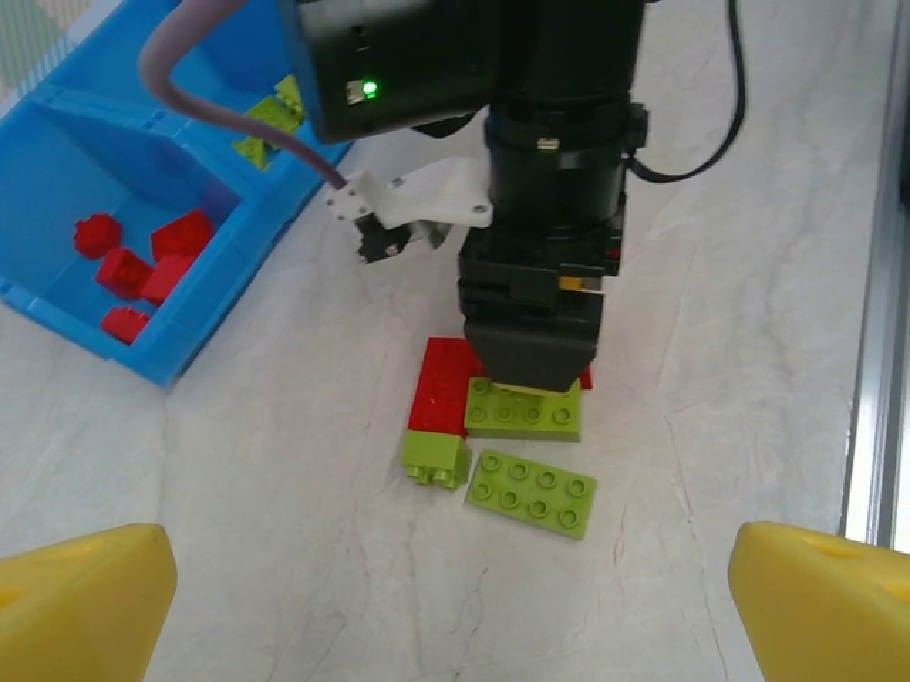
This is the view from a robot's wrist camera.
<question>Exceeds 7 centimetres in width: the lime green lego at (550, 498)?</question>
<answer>no</answer>
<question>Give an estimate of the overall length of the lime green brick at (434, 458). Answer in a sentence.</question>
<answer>Physically, the lime green brick at (434, 458) is about 3.8 centimetres in length.</answer>
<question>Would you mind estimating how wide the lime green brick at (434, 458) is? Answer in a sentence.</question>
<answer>In reality, the lime green brick at (434, 458) is 2.6 centimetres wide.</answer>
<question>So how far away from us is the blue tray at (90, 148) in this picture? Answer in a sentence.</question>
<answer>Looking through the camera, the blue tray at (90, 148) is about 48.1 centimetres away.</answer>
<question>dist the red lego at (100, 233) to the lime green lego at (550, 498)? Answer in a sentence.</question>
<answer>Going straight from the red lego at (100, 233) to the lime green lego at (550, 498) covers 45.4 centimetres.</answer>
